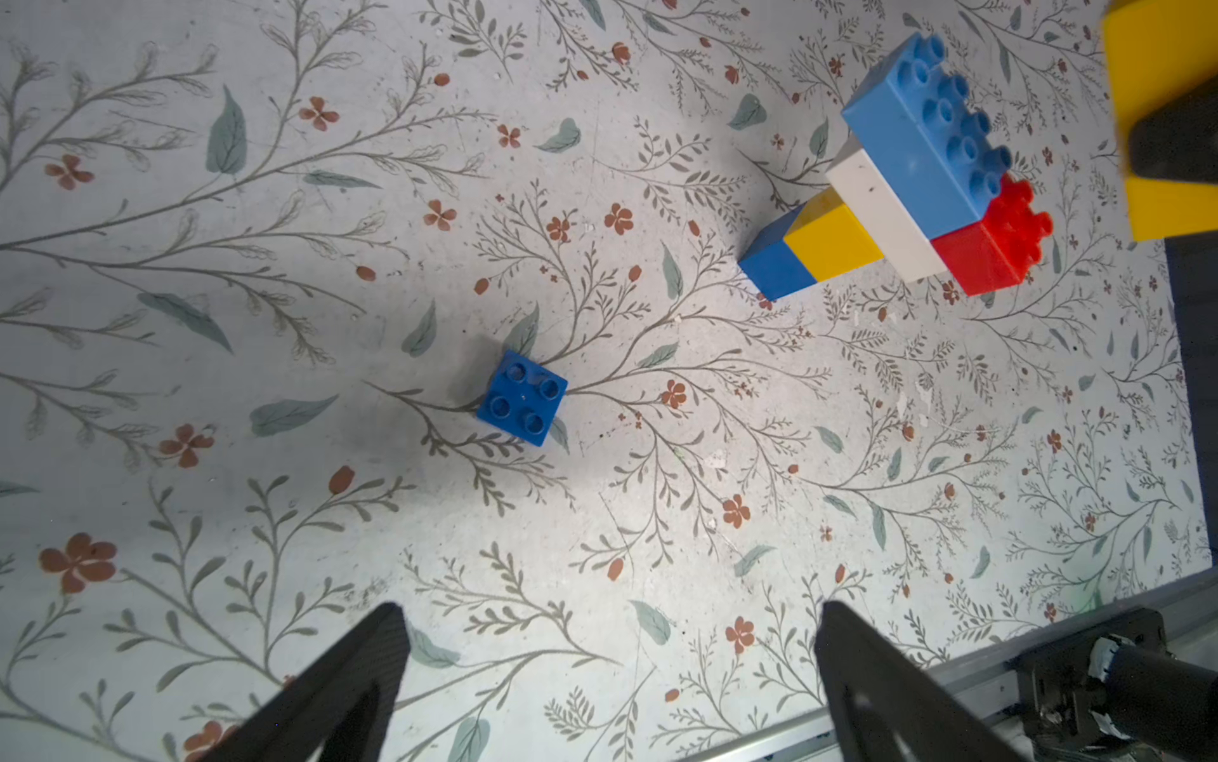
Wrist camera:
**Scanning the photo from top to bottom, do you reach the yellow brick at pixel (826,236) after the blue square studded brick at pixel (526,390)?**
No.

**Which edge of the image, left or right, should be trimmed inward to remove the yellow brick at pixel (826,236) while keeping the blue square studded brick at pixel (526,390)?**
Right.

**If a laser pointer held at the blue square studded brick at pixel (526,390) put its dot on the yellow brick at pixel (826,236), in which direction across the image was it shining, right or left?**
Right.

